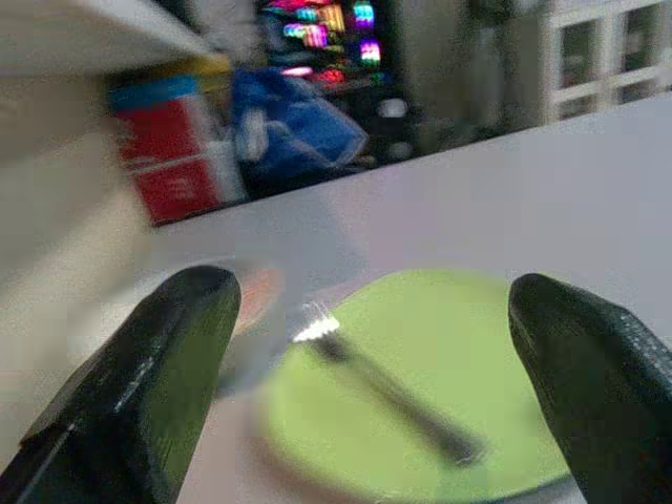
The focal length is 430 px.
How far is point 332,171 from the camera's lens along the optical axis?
88.1cm

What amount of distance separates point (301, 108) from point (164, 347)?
0.855 m

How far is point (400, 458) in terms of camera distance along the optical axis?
23.0 centimetres

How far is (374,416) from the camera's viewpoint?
26.0cm

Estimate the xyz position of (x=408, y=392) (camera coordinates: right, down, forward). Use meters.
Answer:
(0.045, 0.091, 0.274)

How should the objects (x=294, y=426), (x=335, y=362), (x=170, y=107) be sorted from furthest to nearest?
1. (x=170, y=107)
2. (x=335, y=362)
3. (x=294, y=426)

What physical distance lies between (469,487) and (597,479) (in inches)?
6.20

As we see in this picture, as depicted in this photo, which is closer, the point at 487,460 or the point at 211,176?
the point at 487,460

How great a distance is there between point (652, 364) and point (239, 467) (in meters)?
0.240

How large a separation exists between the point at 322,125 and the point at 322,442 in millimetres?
720

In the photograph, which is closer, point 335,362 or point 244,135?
point 335,362

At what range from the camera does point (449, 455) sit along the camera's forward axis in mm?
227

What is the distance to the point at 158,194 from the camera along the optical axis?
808mm

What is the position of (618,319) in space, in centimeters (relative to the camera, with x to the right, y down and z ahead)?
(4.7, 1.1, 7.0)

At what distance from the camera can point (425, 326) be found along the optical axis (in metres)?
0.333

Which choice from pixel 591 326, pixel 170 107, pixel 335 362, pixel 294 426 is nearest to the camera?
pixel 591 326

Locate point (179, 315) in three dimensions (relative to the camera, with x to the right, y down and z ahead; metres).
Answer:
(-0.027, 0.011, 0.072)

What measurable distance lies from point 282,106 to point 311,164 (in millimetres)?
128

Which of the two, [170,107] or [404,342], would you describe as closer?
[404,342]

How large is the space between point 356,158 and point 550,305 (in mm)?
842

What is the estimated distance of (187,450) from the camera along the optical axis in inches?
2.96

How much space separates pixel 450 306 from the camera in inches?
13.62

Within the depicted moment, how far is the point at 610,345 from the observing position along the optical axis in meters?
0.067
